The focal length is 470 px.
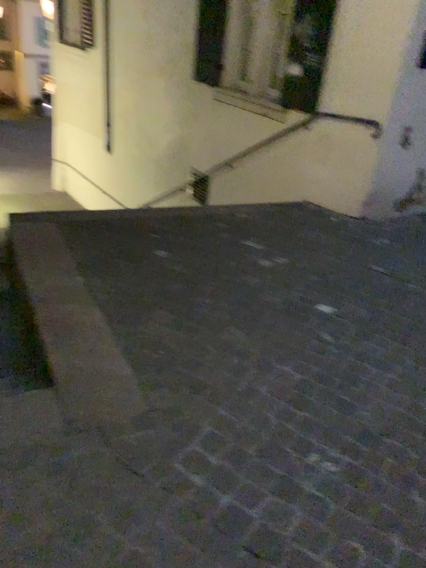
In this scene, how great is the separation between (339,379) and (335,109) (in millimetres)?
3003

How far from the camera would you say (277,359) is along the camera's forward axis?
226 cm

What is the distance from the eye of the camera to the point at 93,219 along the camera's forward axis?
380 cm

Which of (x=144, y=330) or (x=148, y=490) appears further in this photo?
(x=144, y=330)

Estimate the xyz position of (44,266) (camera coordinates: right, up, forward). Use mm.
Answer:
(-1062, 73, 2951)

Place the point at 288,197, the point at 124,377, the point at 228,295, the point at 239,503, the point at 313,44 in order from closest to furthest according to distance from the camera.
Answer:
the point at 239,503 < the point at 124,377 < the point at 228,295 < the point at 313,44 < the point at 288,197

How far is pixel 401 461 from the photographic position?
1767 millimetres

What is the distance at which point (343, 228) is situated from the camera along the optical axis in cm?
412

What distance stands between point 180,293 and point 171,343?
544 millimetres

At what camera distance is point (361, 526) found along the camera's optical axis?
4.90 feet

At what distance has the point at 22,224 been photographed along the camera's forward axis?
355 centimetres

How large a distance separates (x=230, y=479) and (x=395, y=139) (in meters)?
3.72

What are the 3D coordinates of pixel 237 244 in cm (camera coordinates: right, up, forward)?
(19, 26, 358)

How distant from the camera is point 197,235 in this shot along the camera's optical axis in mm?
3701

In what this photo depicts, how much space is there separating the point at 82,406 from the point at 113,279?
113 centimetres

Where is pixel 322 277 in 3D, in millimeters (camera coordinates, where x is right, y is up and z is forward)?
(740, 3, 3150)

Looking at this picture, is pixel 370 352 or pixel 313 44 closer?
pixel 370 352

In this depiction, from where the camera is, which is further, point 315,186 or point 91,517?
point 315,186

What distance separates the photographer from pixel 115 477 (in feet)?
5.11

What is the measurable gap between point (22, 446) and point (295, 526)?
97 centimetres

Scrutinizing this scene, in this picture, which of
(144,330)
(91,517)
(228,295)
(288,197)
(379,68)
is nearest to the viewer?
(91,517)

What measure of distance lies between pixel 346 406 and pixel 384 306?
105 centimetres

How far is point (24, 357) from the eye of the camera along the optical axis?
2904 mm
